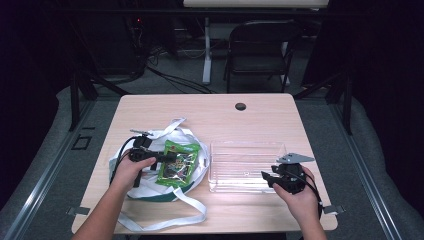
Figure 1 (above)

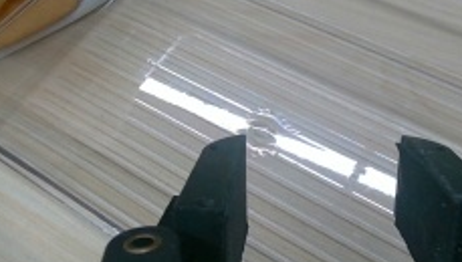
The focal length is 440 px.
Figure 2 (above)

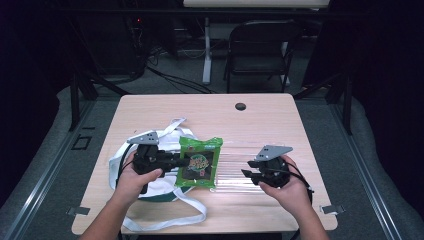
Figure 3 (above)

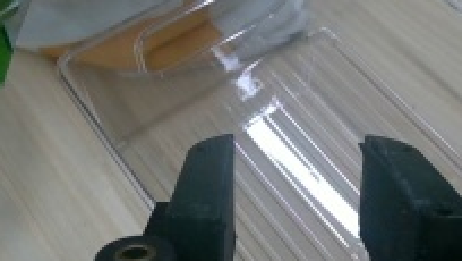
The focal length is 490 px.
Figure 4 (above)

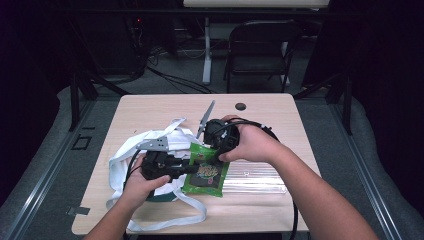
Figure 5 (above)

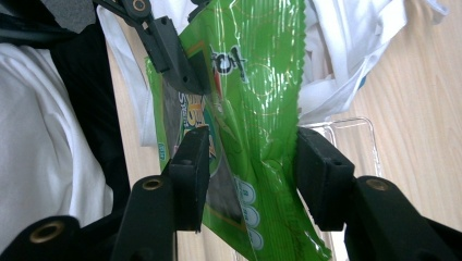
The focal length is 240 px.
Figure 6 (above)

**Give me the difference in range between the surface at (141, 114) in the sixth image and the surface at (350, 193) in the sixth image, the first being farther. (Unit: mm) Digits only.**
227

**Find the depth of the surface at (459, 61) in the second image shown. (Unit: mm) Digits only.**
216

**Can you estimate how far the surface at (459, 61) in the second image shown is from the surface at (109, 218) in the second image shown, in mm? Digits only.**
189

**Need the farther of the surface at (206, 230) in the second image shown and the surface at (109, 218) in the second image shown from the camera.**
surface at (109, 218) in the second image shown

